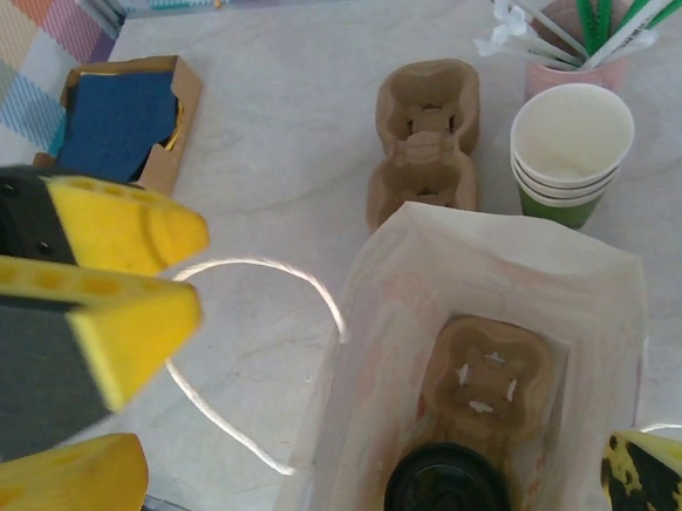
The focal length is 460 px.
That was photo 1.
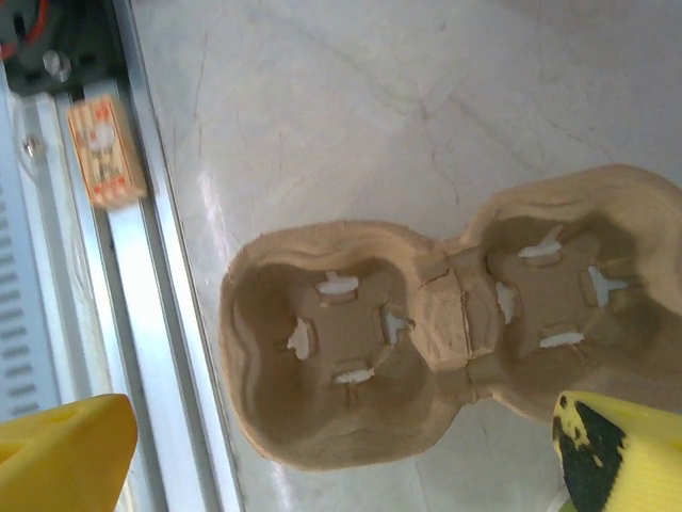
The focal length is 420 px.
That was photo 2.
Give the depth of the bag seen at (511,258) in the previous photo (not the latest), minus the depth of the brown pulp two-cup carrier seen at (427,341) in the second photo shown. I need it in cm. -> 6.8 centimetres
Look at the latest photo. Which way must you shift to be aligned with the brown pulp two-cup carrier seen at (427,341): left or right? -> right
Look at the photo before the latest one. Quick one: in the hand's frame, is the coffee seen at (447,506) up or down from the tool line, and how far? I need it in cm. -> down by 20.2 centimetres
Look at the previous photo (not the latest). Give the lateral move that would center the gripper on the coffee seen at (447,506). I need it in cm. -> right by 5.4 centimetres
